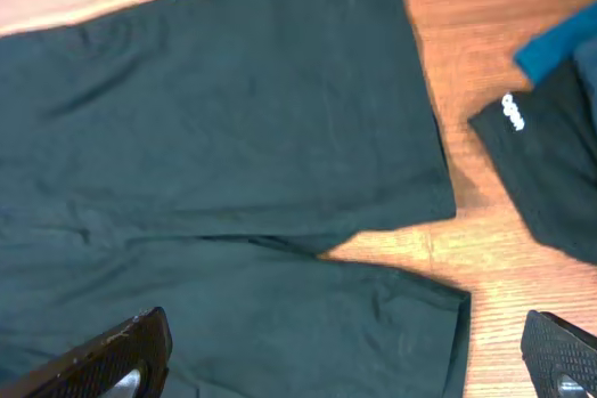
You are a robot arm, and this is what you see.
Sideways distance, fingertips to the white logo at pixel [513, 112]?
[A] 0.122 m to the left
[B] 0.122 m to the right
B
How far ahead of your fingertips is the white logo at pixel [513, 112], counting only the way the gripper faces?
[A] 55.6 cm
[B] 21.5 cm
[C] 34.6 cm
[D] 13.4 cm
B
